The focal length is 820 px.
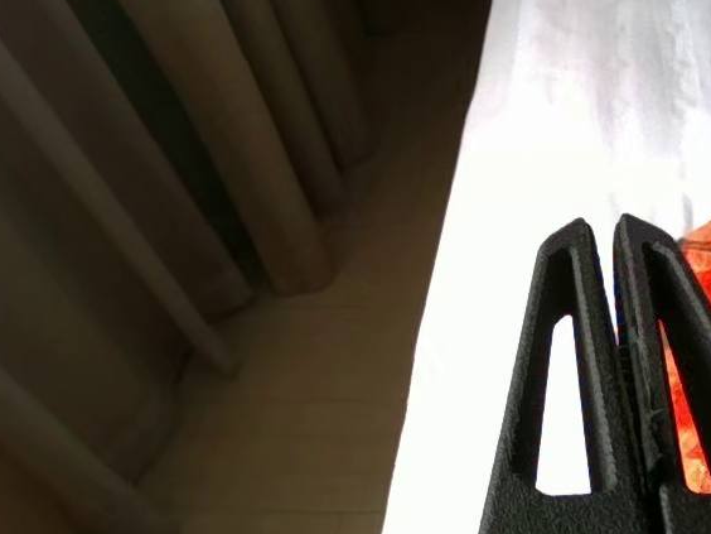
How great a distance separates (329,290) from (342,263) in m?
0.08

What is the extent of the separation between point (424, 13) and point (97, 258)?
1.42 m

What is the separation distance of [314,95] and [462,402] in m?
1.09

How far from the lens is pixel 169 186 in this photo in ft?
3.94

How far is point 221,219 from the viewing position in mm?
1381

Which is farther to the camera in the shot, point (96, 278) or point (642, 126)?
point (96, 278)

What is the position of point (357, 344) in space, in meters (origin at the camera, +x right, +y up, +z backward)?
(0.004, -0.134, -1.465)

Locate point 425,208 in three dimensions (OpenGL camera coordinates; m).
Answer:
(0.138, 0.116, -1.652)

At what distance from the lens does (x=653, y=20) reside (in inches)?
35.63

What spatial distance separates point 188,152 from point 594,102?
651 millimetres

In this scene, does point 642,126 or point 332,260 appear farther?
point 332,260

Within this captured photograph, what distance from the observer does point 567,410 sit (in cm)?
59.3

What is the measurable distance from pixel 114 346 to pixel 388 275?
0.56 metres

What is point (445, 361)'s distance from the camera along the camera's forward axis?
667 mm

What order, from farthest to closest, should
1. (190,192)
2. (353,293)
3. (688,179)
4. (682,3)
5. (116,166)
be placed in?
1. (353,293)
2. (190,192)
3. (116,166)
4. (682,3)
5. (688,179)

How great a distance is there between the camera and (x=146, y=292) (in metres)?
1.16

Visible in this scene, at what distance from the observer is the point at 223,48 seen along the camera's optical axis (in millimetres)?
1155

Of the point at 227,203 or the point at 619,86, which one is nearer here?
the point at 619,86

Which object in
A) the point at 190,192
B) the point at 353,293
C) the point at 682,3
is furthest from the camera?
the point at 353,293

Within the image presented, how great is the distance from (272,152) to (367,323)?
0.36m

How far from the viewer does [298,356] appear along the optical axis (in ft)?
4.79

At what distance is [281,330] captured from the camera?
1492mm

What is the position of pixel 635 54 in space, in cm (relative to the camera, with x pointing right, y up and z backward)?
(30.5, 23.6, -87.1)
